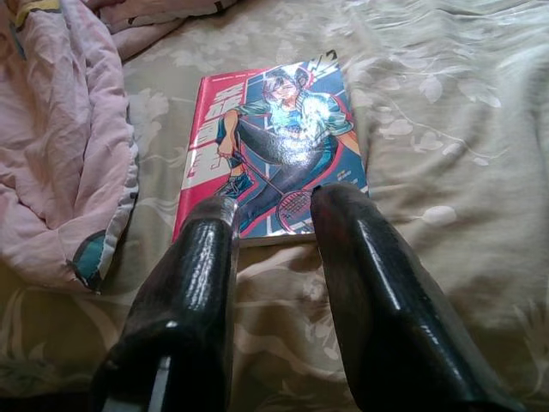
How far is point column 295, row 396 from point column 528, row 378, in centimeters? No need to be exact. 14 centimeters.
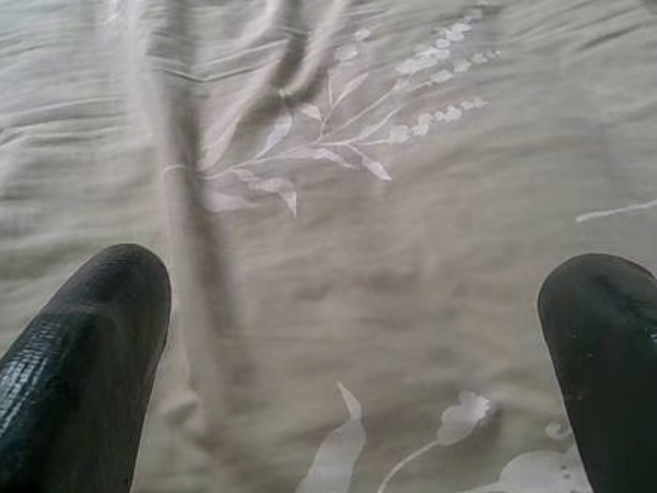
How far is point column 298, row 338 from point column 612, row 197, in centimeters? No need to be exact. 17 centimeters.
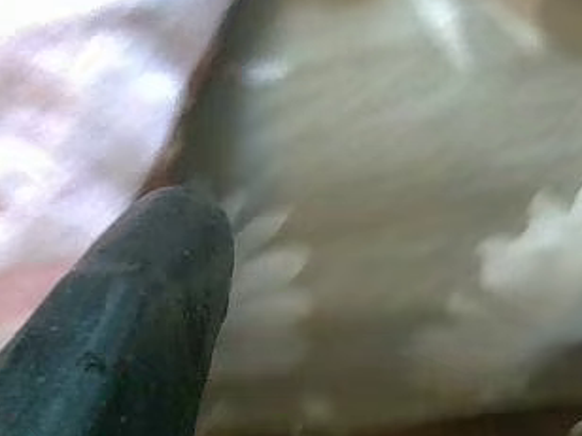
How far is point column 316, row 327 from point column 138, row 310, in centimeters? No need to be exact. 16 centimeters.
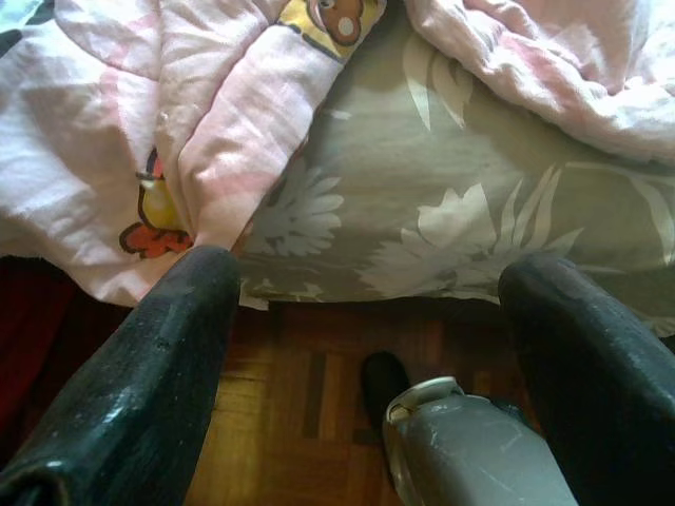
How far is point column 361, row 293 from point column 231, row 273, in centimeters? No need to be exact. 28 centimeters.
